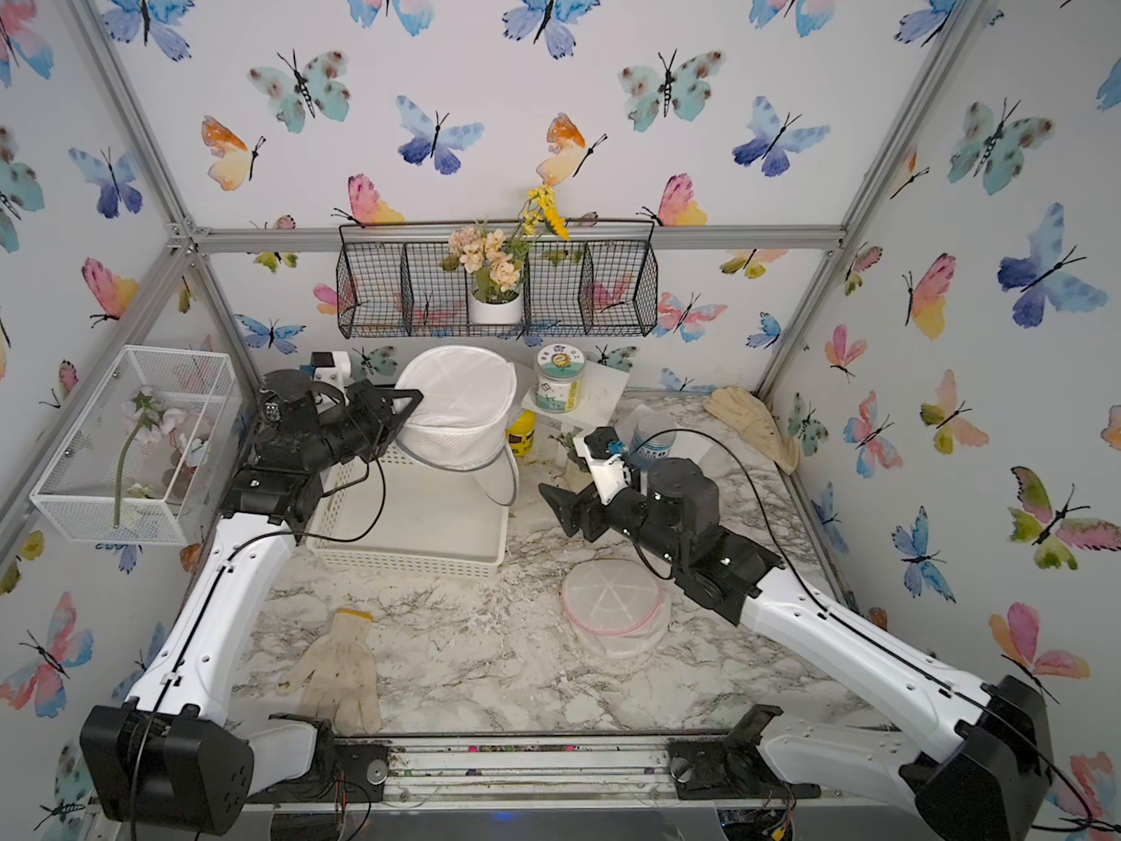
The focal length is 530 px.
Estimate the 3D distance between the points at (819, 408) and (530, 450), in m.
0.604
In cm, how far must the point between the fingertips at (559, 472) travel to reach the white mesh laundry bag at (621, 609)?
27.4
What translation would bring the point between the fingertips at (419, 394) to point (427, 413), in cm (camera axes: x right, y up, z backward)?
1.1, -2.6, 1.0
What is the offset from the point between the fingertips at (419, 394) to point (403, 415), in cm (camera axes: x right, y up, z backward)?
-1.4, -3.1, 4.6
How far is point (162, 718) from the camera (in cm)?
39.3
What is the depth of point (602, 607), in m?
0.856
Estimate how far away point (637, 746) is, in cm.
78.3
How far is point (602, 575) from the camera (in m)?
0.897
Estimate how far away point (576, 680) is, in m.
0.838
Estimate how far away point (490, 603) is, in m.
0.918
